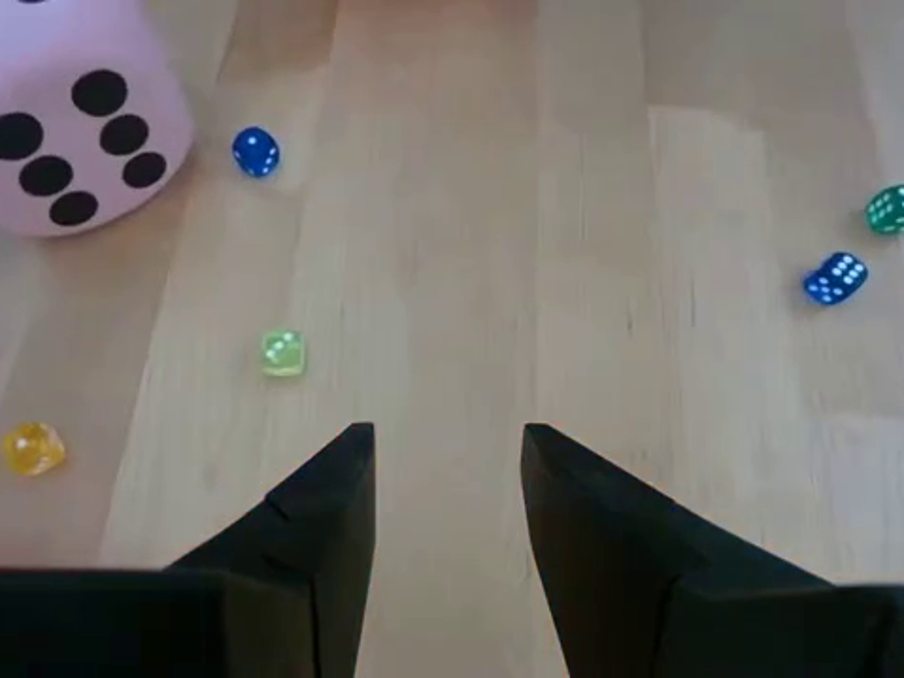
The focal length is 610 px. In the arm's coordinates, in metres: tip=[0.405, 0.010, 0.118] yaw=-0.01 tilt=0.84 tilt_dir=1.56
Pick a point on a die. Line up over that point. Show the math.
Die: pixel (27, 84)
Spot straight below the gripper: (421, 549)
Error right in the picture: about -0.112 m
Error up in the picture: about 0.111 m
Picture right, in the arm's axes = (cos(yaw), sin(yaw)) = (cos(-0.01), sin(-0.01)) = (1.000, -0.010)
Picture up, in the arm's axes = (-sin(yaw), cos(yaw)) = (0.010, 1.000)
Move = error right * picture right + error up * picture up = -0.112 * (1.000, -0.010) + 0.111 * (0.010, 1.000) = (-0.111, 0.112) m
New position = tip + move = (0.405, 0.010) + (-0.111, 0.112) = (0.294, 0.122) m
Distance to move = sqrt((-0.111)^2 + 0.112^2) = 0.158 m
Lined up already (within 0.02 m)? 0.158 >= 0.02, so no
